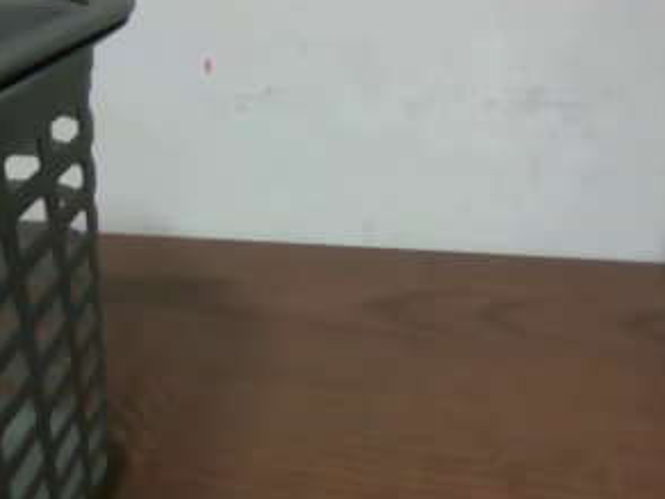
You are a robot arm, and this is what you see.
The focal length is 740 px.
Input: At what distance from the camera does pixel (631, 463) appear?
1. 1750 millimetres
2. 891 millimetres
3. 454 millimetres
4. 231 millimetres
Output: 3.
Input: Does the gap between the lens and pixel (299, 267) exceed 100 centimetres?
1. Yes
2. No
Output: 2.
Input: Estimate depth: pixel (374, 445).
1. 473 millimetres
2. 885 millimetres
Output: 1.
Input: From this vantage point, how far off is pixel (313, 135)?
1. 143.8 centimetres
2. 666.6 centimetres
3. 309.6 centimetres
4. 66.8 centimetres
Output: 4.
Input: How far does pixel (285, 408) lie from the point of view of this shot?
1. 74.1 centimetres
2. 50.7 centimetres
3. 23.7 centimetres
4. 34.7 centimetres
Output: 2.
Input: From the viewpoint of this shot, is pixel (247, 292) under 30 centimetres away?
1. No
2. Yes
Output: 1.
